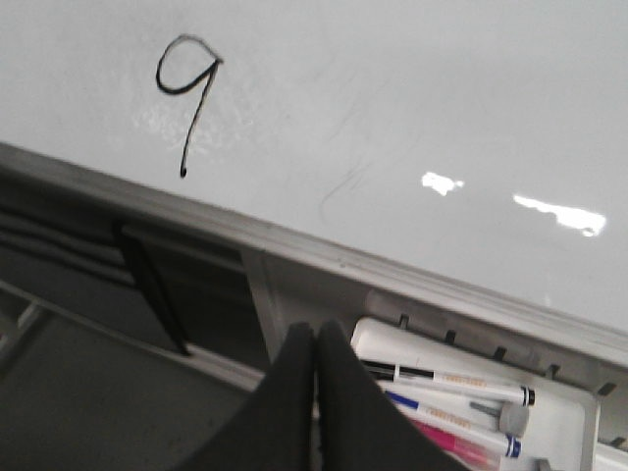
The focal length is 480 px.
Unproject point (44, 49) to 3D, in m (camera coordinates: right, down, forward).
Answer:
(-0.203, -0.130, 0.359)

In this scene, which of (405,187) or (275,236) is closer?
(405,187)

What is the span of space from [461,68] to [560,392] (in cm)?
28.2

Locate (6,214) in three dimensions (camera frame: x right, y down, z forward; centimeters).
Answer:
(-35.7, -1.3, 55.6)

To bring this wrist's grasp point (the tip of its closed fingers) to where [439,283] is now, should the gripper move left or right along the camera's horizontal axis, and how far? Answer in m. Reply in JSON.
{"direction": "right", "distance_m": 0.072}

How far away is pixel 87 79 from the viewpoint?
35.1 centimetres

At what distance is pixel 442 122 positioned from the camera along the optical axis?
275 millimetres

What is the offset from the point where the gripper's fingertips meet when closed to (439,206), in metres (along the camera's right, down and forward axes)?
(0.071, -0.043, 0.166)

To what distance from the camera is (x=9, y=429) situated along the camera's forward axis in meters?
1.102

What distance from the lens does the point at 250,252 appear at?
33.6cm

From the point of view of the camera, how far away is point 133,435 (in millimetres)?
1075

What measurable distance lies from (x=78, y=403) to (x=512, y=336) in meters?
1.139

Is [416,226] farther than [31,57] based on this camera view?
No

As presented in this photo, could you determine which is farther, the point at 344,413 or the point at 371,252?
the point at 371,252

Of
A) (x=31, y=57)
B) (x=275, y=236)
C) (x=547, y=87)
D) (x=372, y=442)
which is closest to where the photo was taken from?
(x=372, y=442)

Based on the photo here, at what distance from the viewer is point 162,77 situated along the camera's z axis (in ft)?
1.086

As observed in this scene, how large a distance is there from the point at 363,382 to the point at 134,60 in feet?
1.043

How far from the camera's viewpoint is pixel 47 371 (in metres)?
1.187

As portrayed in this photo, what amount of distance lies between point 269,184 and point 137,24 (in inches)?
5.66

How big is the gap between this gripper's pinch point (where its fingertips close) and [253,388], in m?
0.622

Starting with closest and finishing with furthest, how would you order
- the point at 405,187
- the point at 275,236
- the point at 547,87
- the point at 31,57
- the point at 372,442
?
the point at 372,442
the point at 547,87
the point at 405,187
the point at 275,236
the point at 31,57

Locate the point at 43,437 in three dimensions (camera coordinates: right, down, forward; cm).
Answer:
(-61.5, 47.5, 108.5)

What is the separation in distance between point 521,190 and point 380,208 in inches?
3.14

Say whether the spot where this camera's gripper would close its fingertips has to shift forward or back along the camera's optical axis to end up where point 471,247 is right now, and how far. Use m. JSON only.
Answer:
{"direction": "forward", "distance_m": 0.163}

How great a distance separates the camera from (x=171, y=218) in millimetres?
340

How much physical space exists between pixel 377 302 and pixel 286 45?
0.723ft

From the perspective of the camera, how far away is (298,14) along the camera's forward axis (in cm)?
29.3
